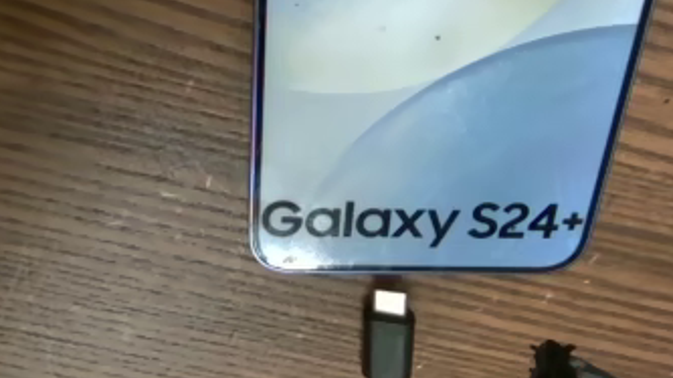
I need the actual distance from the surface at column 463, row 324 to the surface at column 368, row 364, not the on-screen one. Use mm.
approx. 26 mm

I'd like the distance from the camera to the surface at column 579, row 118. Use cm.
approx. 14.2 cm

